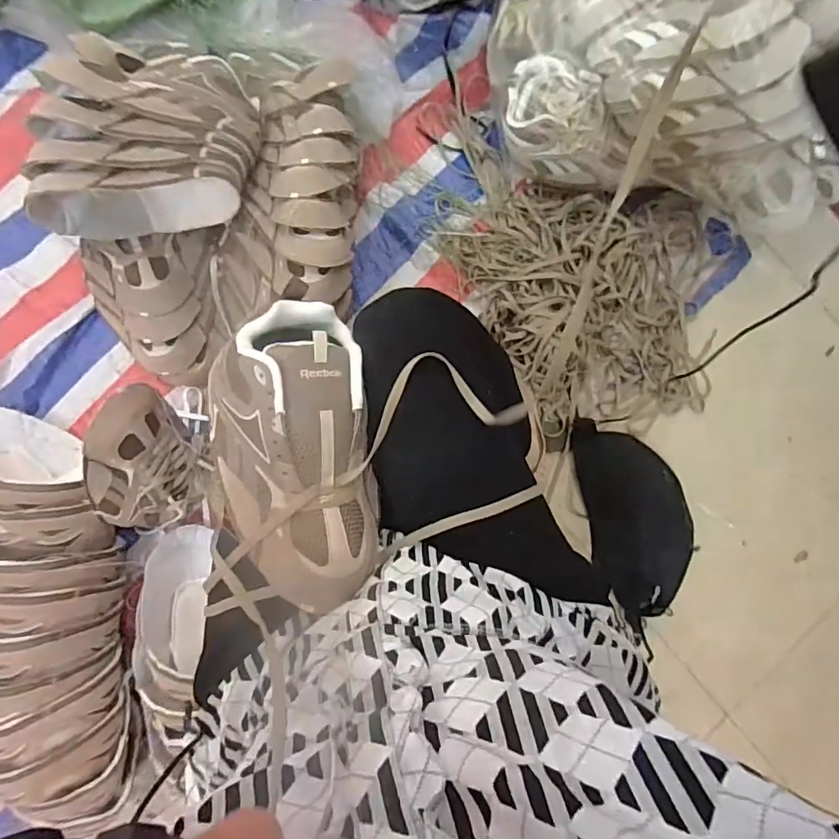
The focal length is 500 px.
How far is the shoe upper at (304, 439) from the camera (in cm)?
39.7
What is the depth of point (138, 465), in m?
0.609
